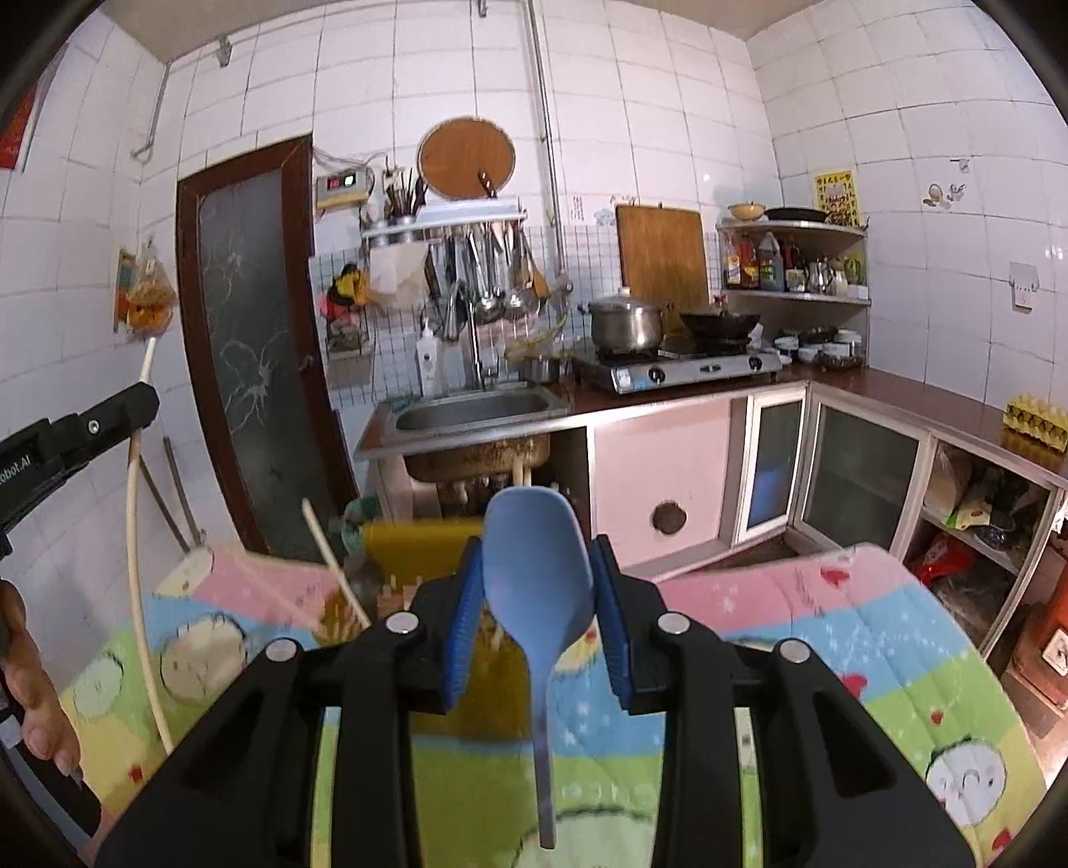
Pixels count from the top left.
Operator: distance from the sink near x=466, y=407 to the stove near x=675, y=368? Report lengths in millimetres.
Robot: Around 656 millimetres.
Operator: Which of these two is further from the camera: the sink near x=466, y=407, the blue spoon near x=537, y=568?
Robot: The more distant is the sink.
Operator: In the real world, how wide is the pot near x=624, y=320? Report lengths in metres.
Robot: I'd estimate 0.23 metres.
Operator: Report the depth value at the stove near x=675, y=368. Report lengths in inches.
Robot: 47 inches or so.
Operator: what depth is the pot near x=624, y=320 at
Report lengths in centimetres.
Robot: 124 centimetres, roughly.
